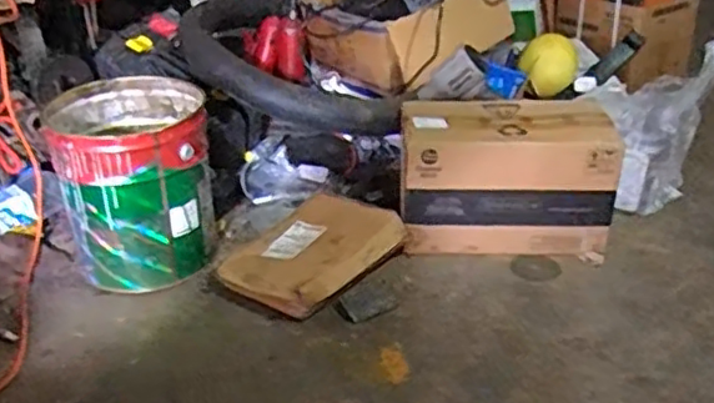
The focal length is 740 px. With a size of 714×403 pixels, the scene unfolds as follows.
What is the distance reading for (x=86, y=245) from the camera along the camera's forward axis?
1373mm

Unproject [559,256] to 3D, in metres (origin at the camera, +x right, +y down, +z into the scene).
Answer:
(0.390, 0.106, 1.424)

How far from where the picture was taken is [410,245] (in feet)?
4.71

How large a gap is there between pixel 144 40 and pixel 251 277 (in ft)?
2.32

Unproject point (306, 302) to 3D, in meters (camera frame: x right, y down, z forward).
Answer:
(-0.090, 0.179, 1.300)

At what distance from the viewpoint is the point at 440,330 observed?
1.26 metres

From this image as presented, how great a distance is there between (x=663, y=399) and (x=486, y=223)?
1.537 feet

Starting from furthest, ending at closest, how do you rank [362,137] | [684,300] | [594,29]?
[594,29]
[362,137]
[684,300]

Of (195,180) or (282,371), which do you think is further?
(195,180)

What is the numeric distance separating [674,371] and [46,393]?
3.281 feet

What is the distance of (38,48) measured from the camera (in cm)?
171.1

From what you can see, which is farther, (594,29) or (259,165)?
(594,29)

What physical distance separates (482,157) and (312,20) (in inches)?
21.67

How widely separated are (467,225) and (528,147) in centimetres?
18.7

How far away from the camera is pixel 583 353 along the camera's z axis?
1.19 m

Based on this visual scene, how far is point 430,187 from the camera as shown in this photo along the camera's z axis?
1.39 m

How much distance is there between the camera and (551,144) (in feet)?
4.48

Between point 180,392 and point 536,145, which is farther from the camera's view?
point 536,145

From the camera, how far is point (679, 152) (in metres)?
1.56

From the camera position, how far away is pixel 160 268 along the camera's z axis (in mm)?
1407

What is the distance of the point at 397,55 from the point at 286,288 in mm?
619

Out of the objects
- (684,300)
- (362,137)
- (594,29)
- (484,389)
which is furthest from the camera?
(594,29)

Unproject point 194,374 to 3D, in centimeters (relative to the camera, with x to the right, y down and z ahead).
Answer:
(-26.9, 28.6, 120.6)
